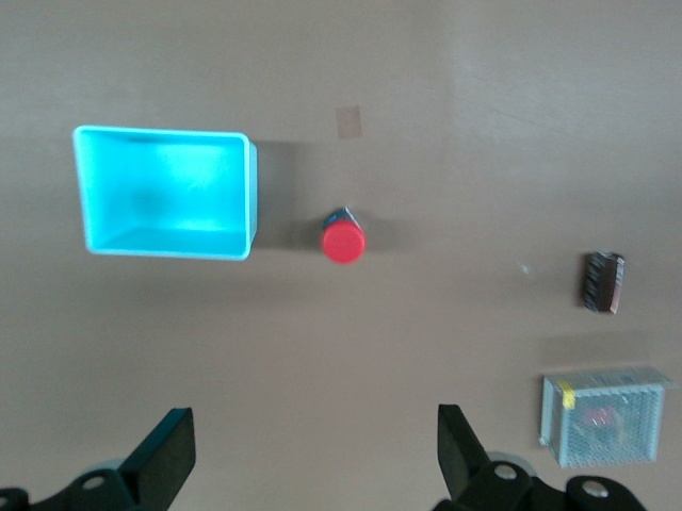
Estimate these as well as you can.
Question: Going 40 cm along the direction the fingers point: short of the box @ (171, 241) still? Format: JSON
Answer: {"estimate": false}

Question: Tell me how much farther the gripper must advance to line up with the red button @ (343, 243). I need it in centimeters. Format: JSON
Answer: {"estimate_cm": 20.2}

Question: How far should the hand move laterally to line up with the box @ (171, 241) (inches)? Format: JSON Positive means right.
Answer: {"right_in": -6.2}

